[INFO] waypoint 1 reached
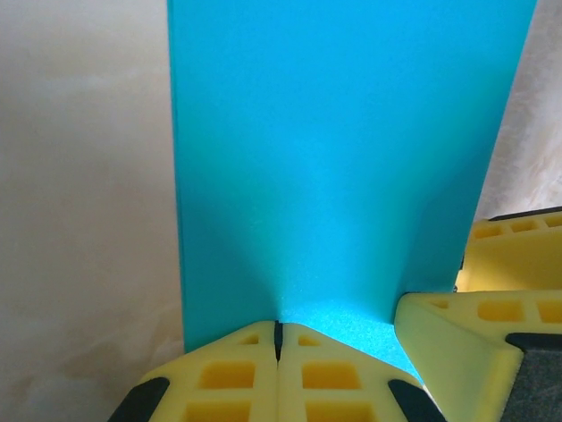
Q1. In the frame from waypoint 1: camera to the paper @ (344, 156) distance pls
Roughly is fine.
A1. 9 cm.

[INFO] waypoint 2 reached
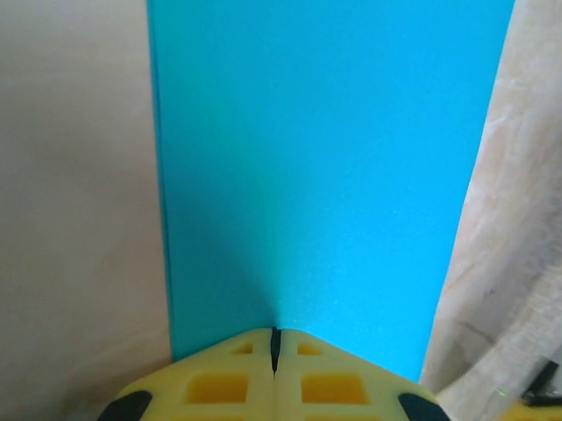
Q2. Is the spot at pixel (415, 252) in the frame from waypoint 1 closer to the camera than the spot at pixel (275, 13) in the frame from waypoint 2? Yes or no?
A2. No.

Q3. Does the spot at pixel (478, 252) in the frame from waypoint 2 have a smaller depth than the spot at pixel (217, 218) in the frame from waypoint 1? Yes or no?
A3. No.

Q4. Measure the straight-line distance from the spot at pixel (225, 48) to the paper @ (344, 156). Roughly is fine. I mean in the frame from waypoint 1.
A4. 4 cm.

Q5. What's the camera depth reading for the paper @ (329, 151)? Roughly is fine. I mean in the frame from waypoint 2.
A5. 8 cm.

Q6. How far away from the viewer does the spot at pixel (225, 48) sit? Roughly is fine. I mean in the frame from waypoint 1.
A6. 6 cm.

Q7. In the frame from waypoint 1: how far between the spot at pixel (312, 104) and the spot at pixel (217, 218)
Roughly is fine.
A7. 3 cm.

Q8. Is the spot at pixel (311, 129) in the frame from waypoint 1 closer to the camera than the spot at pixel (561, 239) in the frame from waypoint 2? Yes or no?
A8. Yes.

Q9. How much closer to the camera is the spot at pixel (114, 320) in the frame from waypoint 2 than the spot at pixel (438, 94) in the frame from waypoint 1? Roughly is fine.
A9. 3 cm.

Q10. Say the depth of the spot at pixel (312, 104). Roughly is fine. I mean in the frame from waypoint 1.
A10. 8 cm.

